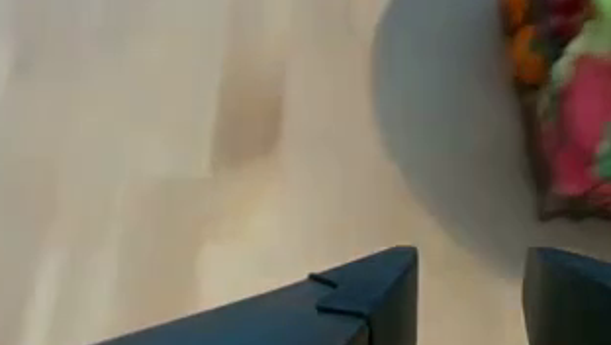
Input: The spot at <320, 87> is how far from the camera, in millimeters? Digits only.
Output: 489
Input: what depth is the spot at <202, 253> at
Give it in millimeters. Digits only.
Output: 419
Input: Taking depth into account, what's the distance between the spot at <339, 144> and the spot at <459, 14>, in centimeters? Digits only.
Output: 17.2
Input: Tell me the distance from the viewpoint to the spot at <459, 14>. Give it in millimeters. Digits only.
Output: 534
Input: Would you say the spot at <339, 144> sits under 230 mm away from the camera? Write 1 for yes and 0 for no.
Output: 0
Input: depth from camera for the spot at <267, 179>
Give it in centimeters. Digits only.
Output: 44.8
